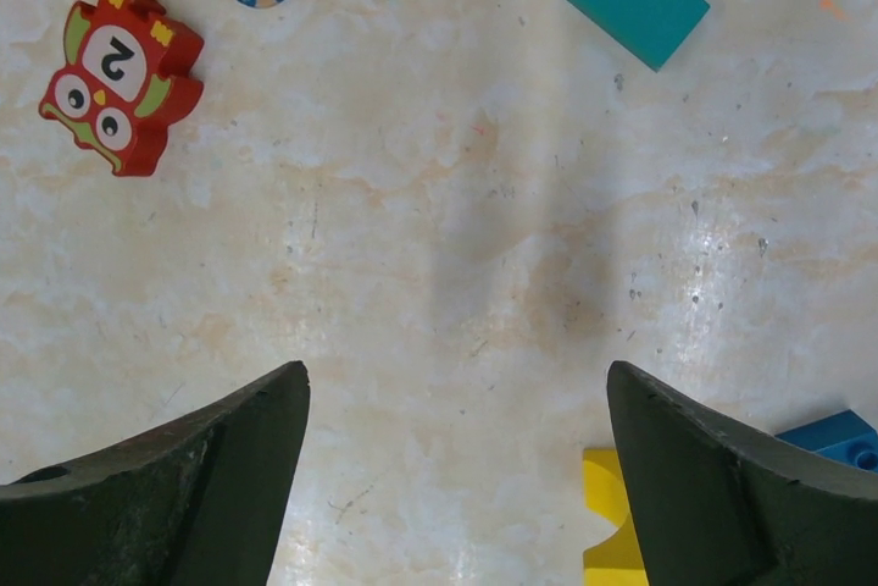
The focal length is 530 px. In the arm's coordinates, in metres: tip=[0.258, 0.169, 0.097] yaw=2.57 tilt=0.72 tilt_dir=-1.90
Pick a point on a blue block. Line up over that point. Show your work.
Blue block: pixel (839, 436)
Where the gripper would land: (501, 312)
Offset right in the image ≈ 0.134 m
Offset up in the image ≈ -0.040 m
Image right, in the arm's axes = (cos(yaw), sin(yaw)) = (cos(2.57), sin(2.57)) = (-0.841, 0.541)
Image up, in the arm's axes = (-sin(yaw), cos(yaw)) = (-0.541, -0.841)
Move = offset right · image right + offset up · image up = 0.134 · (-0.841, 0.541) + (-0.040) · (-0.541, -0.841) = (-0.091, 0.106) m
Target = tip + move = (0.258, 0.169) + (-0.091, 0.106) = (0.167, 0.275) m
Length of the move = √((-0.091)² + 0.106²) = 0.140 m
Lined up already (within 0.02 m)? 0.140 ≥ 0.02, so no
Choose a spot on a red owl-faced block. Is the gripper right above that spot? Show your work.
Red owl-faced block: pixel (124, 92)
Where the gripper would land: (501, 312)
Offset right in the image ≈ -0.159 m
Offset up in the image ≈ 0.092 m
Image right, in the arm's axes = (cos(yaw), sin(yaw)) = (cos(2.57), sin(2.57)) = (-0.841, 0.541)
Image up, in the arm's axes = (-sin(yaw), cos(yaw)) = (-0.541, -0.841)
Move = offset right · image right + offset up · image up = -0.159 · (-0.841, 0.541) + 0.092 · (-0.541, -0.841) = (0.084, -0.163) m
Target = tip + move = (0.258, 0.169) + (0.084, -0.163) = (0.342, 0.006) m
Length of the move = √(0.084² + (-0.163)²) = 0.183 m
Lined up (within 0.02 m)? 0.183 ≥ 0.02, so no
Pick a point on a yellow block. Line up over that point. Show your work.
Yellow block: pixel (613, 564)
Where the gripper would land: (501, 312)
Offset right in the image ≈ 0.047 m
Offset up in the image ≈ -0.065 m
Image right, in the arm's axes = (cos(yaw), sin(yaw)) = (cos(2.57), sin(2.57)) = (-0.841, 0.541)
Image up, in the arm's axes = (-sin(yaw), cos(yaw)) = (-0.541, -0.841)
Move = offset right · image right + offset up · image up = 0.047 · (-0.841, 0.541) + (-0.065) · (-0.541, -0.841) = (-0.004, 0.080) m
Target = tip + move = (0.258, 0.169) + (-0.004, 0.080) = (0.254, 0.249) m
Length of the move = √((-0.004)² + 0.080²) = 0.080 m
Lined up already (within 0.02 m)? 0.080 ≥ 0.02, so no
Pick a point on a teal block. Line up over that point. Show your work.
Teal block: pixel (649, 25)
Where the gripper would land: (501, 312)
Offset right in the image ≈ 0.053 m
Offset up in the image ≈ 0.109 m
Image right, in the arm's axes = (cos(yaw), sin(yaw)) = (cos(2.57), sin(2.57)) = (-0.841, 0.541)
Image up, in the arm's axes = (-sin(yaw), cos(yaw)) = (-0.541, -0.841)
Move = offset right · image right + offset up · image up = 0.053 · (-0.841, 0.541) + 0.109 · (-0.541, -0.841) = (-0.104, -0.063) m
Target = tip + move = (0.258, 0.169) + (-0.104, -0.063) = (0.154, 0.106) m
Length of the move = √((-0.104)² + (-0.063)²) = 0.122 m
Lined up already (within 0.02 m)? 0.122 ≥ 0.02, so no
